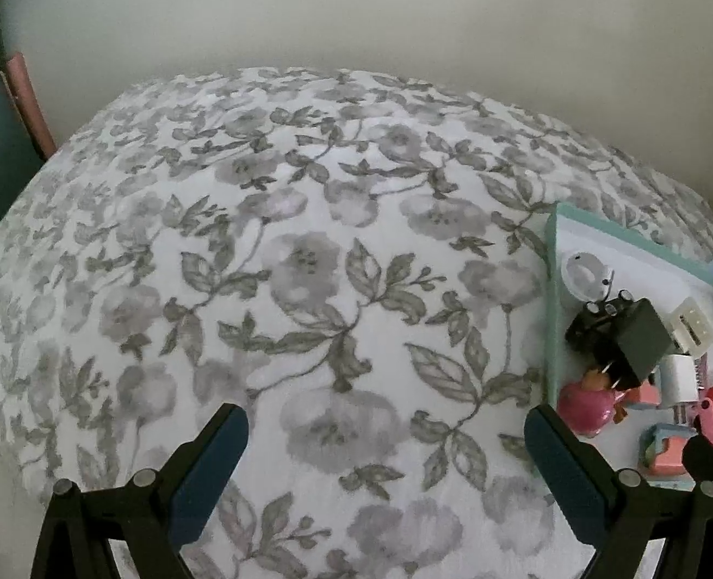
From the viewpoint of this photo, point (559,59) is 35 cm away.
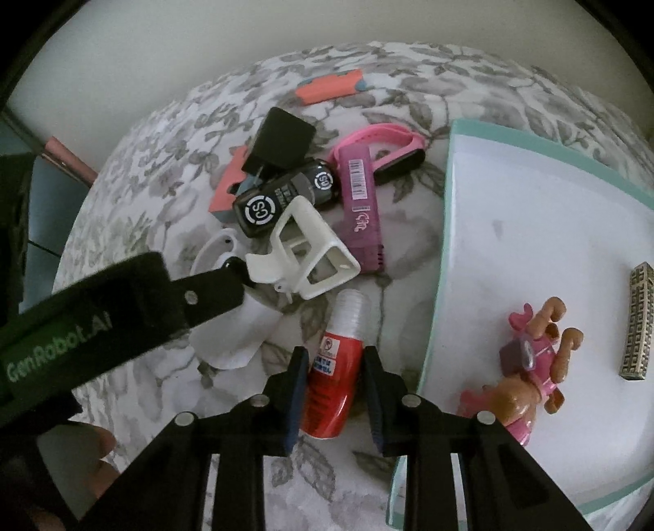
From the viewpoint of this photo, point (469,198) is 13 cm away.
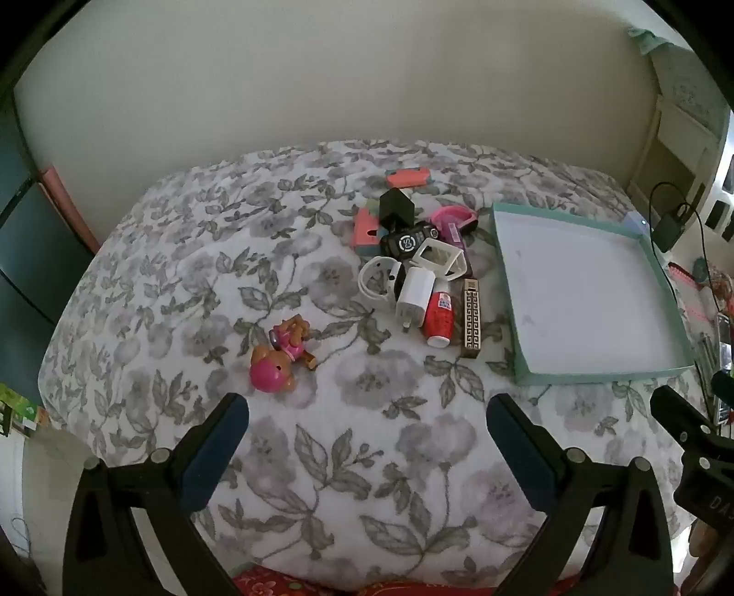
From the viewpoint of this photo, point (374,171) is 44 cm away.
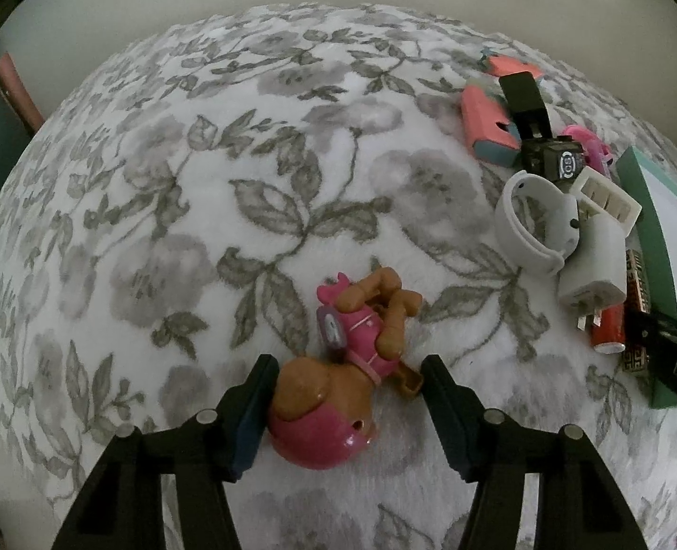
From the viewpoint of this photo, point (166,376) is 12 cm away.
